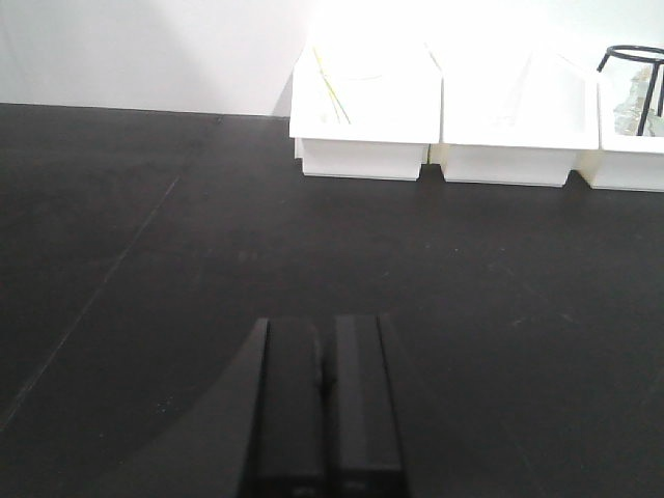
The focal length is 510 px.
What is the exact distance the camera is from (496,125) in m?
0.72

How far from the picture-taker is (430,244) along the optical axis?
0.45 metres

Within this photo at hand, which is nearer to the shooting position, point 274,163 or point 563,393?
point 563,393

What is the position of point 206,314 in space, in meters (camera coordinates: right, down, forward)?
(-0.081, 0.063, 0.365)

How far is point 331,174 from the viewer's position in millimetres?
568

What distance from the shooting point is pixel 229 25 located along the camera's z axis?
0.70 metres

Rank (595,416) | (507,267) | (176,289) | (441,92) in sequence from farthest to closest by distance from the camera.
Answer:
(441,92), (507,267), (176,289), (595,416)

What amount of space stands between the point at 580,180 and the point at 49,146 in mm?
622

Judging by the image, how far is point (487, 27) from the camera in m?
0.68

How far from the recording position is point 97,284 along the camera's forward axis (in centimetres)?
39.3

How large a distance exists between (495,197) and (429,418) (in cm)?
48.8

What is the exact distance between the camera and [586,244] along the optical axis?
463 mm

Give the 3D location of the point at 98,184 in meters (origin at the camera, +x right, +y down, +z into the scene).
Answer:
(-0.235, -0.045, 0.544)

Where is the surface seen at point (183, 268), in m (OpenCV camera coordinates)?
(-0.111, 0.033, 0.413)

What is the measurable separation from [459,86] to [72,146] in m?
0.51

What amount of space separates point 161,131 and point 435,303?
46.1 cm

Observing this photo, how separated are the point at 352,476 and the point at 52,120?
2.499 feet

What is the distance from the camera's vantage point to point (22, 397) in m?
0.30

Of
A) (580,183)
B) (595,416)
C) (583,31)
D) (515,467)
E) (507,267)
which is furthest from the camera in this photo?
(583,31)

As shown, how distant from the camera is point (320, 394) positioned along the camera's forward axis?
0.09 meters

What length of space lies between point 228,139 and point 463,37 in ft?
1.10

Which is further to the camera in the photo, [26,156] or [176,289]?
[26,156]

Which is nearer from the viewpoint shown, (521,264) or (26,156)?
(521,264)
